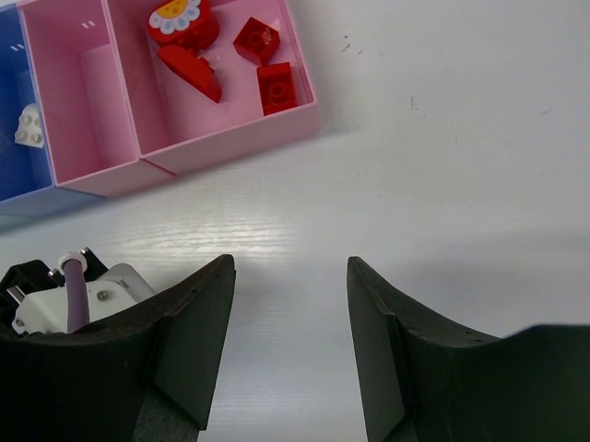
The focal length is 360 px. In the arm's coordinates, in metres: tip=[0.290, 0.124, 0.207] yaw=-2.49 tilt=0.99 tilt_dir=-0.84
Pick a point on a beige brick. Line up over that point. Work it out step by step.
Beige brick: pixel (28, 129)
Going straight down, the gripper lands at: (321, 261)
Offset right in the picture ≈ -0.285 m
Offset up in the picture ≈ 0.127 m
Picture right, in the arm's axes = (cos(yaw), sin(yaw)) = (cos(-2.49), sin(-2.49)) = (-0.795, -0.606)
Picture up, in the arm's axes = (-sin(yaw), cos(yaw)) = (0.606, -0.795)
Move = offset right * picture right + offset up * picture up = -0.285 * (-0.795, -0.606) + 0.127 * (0.606, -0.795) = (0.304, 0.072) m
Goal = tip + move = (0.290, 0.124) + (0.304, 0.072) = (0.594, 0.196) m
Length of the move = sqrt(0.304^2 + 0.072^2) = 0.312 m
Lined up already (within 0.02 m)? 0.312 >= 0.02, so no
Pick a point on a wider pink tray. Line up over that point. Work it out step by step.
Wider pink tray: pixel (230, 148)
Going straight down, the gripper lands at: (321, 261)
Offset right in the picture ≈ -0.080 m
Offset up in the picture ≈ 0.100 m
Picture right, in the arm's axes = (cos(yaw), sin(yaw)) = (cos(-2.49), sin(-2.49)) = (-0.795, -0.606)
Picture up, in the arm's axes = (-sin(yaw), cos(yaw)) = (0.606, -0.795)
Move = offset right * picture right + offset up * picture up = -0.080 * (-0.795, -0.606) + 0.100 * (0.606, -0.795) = (0.124, -0.031) m
Goal = tip + move = (0.290, 0.124) + (0.124, -0.031) = (0.414, 0.093) m
Length of the move = sqrt(0.124^2 + (-0.031)^2) = 0.128 m
Lined up already (within 0.02 m)? 0.128 >= 0.02, so no
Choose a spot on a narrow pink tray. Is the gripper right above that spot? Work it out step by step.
Narrow pink tray: pixel (83, 100)
Going straight down, the gripper lands at: (321, 261)
Offset right in the picture ≈ -0.237 m
Offset up in the picture ≈ 0.158 m
Picture right, in the arm's axes = (cos(yaw), sin(yaw)) = (cos(-2.49), sin(-2.49)) = (-0.795, -0.606)
Picture up, in the arm's axes = (-sin(yaw), cos(yaw)) = (0.606, -0.795)
Move = offset right * picture right + offset up * picture up = -0.237 * (-0.795, -0.606) + 0.158 * (0.606, -0.795) = (0.284, 0.018) m
Goal = tip + move = (0.290, 0.124) + (0.284, 0.018) = (0.574, 0.142) m
Length of the move = sqrt(0.284^2 + 0.018^2) = 0.285 m
Lined up (within 0.02 m)? 0.285 >= 0.02, so no
